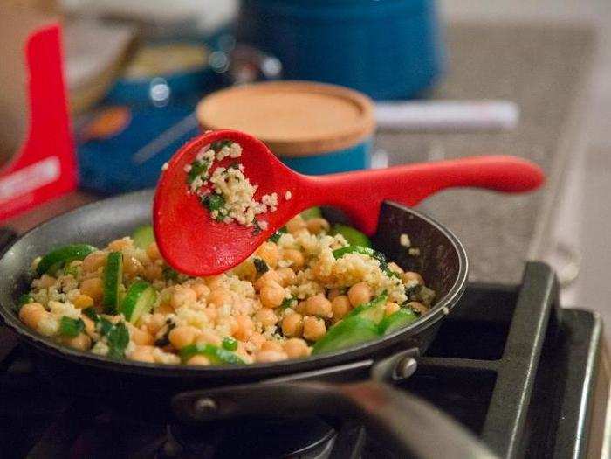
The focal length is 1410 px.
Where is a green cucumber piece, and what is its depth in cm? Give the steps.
Location: (346, 335)
Edges: (312, 350), (375, 324)
Size in pixels = sqrt((375 - 312)^2 + (350 - 324)^2) = 68 px
Actual size: about 3.3 cm
Distance from the camera = focal length * actual size / size in pixels = 1410 * 3.3 / 68 = 68.4 cm
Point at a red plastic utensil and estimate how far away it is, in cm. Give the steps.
Location: (305, 191)
Edges: (153, 219), (538, 167)
Size in pixels = sqrt((538 - 153)^2 + (219 - 167)^2) = 388 px
Actual size: about 21.0 cm
Distance from the camera = focal length * actual size / size in pixels = 1410 * 21.0 / 388 = 76.3 cm
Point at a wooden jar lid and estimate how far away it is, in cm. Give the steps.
Location: (292, 114)
Edges: (198, 107), (373, 121)
Size in pixels = sqrt((373 - 198)^2 + (121 - 107)^2) = 176 px
Actual size: about 11.9 cm
Distance from the camera = focal length * actual size / size in pixels = 1410 * 11.9 / 176 = 95.3 cm
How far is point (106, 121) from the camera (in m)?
1.144
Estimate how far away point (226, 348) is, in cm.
68.3
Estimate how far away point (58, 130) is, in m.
1.012
